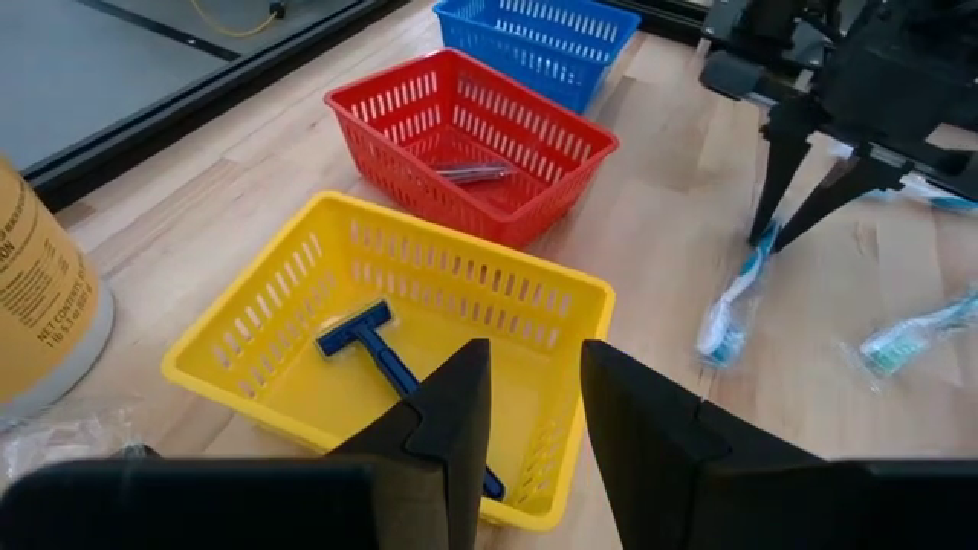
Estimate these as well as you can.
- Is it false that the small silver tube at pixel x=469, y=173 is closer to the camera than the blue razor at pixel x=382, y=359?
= yes
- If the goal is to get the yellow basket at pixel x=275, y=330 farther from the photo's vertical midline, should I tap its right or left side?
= right
